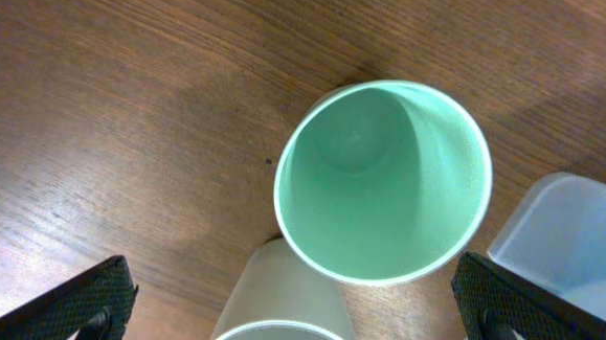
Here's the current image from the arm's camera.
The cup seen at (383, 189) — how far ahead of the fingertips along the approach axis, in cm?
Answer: about 8.5 centimeters
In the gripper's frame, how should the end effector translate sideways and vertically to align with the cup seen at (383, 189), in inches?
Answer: right: 1.8 inches; down: 1.0 inches
